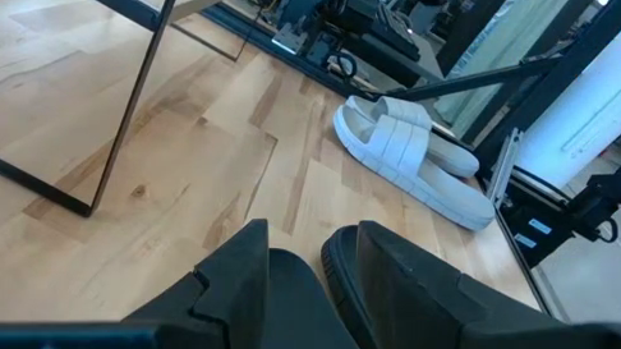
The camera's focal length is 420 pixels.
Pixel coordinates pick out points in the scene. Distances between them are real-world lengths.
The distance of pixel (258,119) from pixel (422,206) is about 9.5 inches.
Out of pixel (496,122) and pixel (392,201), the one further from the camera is pixel (496,122).
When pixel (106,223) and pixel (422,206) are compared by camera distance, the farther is pixel (422,206).
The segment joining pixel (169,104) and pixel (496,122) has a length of 25.0 inches.
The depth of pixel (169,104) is 17.0 inches.
